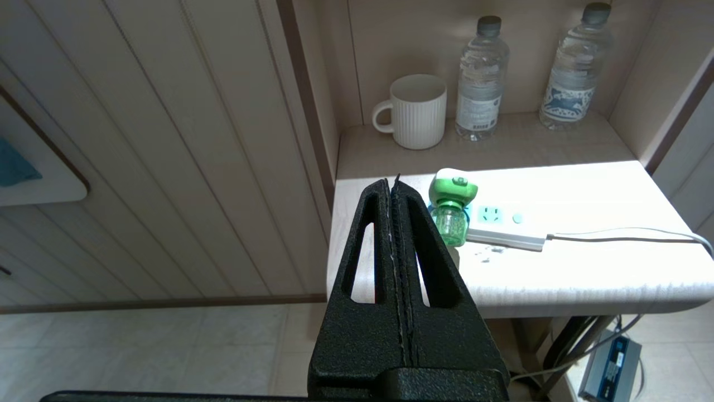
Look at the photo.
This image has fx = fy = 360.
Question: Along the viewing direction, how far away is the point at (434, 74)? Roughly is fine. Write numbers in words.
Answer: Sixty-two centimetres.

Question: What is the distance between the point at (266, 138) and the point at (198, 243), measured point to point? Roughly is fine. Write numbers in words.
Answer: Forty-nine centimetres.

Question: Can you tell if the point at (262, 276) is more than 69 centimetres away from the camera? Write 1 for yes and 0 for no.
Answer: 1

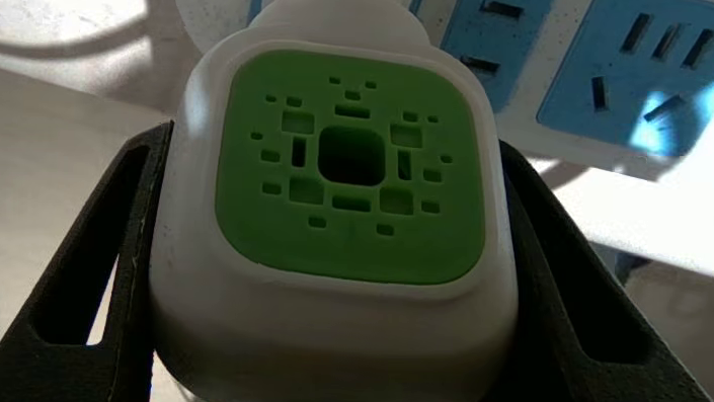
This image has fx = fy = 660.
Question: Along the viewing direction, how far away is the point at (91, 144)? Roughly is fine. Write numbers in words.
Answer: One hundred sixteen centimetres.

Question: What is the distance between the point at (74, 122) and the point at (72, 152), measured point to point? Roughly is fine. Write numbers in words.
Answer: Seven centimetres.

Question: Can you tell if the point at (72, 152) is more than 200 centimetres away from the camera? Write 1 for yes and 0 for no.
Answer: 0

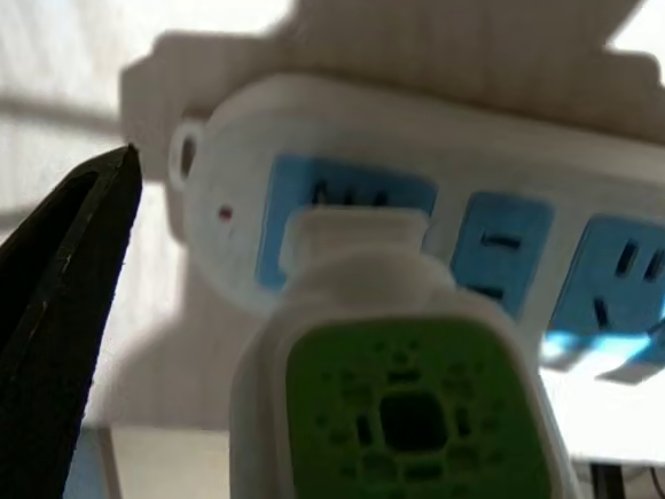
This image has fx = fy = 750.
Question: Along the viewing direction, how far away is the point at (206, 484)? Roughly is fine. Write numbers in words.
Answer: One hundred thirty-five centimetres.

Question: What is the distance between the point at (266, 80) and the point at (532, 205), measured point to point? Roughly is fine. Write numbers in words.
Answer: Seven centimetres.

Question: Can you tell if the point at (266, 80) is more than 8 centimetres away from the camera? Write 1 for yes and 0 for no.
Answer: 1

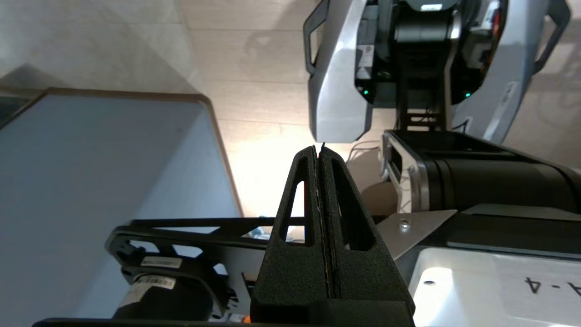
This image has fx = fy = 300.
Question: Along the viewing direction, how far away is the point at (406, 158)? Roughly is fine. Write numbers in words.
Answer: Forty-two centimetres.

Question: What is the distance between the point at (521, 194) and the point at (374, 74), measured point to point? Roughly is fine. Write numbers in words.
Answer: Sixty-two centimetres.

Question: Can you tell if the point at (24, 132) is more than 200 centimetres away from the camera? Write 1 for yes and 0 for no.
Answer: 0

